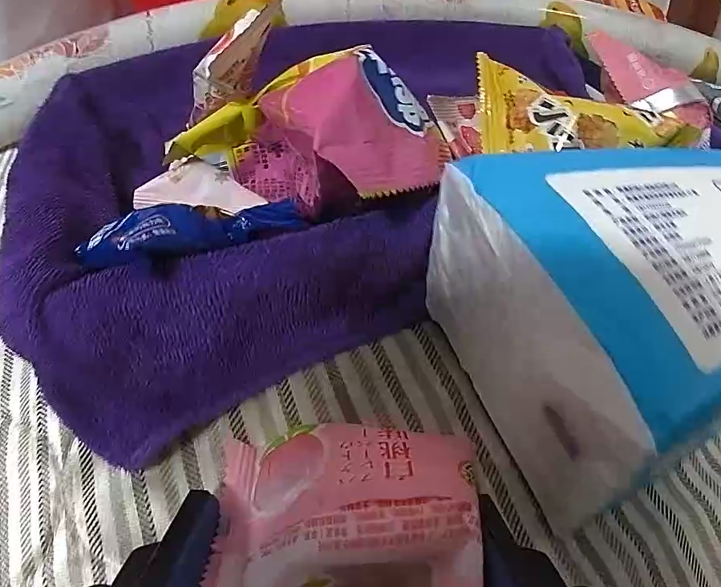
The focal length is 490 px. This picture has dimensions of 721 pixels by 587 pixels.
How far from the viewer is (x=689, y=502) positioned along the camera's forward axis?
0.119 meters

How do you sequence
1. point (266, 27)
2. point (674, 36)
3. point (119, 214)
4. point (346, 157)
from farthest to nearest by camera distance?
1. point (674, 36)
2. point (119, 214)
3. point (266, 27)
4. point (346, 157)

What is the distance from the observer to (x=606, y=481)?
3.55 inches

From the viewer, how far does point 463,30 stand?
310 mm

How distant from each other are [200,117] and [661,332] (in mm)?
167

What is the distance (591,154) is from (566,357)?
7.1 centimetres

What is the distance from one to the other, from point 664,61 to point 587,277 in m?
0.462

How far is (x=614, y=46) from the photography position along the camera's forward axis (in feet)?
0.649

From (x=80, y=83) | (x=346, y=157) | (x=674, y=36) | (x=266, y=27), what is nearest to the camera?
(x=346, y=157)

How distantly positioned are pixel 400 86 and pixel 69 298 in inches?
4.43

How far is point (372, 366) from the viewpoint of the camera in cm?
14.9

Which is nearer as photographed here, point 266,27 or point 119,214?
point 266,27

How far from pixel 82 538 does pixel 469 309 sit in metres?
0.124

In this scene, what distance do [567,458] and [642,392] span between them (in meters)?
0.030

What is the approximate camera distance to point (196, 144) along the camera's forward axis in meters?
0.163

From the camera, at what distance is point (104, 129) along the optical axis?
20.8 cm

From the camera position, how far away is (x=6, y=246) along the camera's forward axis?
0.410 ft

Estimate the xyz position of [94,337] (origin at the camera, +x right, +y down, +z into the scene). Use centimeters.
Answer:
(-6.6, 0.9, 10.9)

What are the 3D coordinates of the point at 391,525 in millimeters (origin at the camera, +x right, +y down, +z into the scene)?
(7, 45, 90)

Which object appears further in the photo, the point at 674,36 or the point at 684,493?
the point at 674,36

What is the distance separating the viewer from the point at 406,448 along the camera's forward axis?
10.5 cm

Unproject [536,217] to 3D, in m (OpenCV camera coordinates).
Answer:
(0.041, -0.019, 0.109)

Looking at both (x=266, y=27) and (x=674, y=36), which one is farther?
(x=674, y=36)
